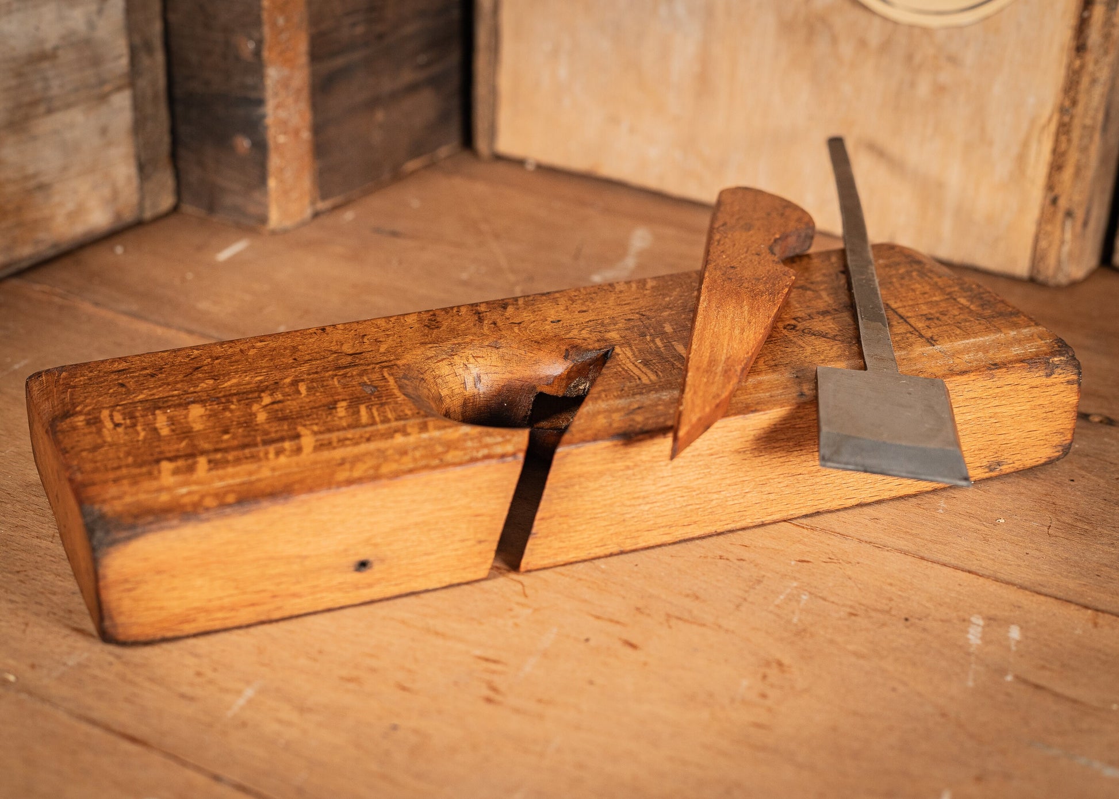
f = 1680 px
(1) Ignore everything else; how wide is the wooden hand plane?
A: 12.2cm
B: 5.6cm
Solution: B
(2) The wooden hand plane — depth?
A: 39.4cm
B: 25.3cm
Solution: A
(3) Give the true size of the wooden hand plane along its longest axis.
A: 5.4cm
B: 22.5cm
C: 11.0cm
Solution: B
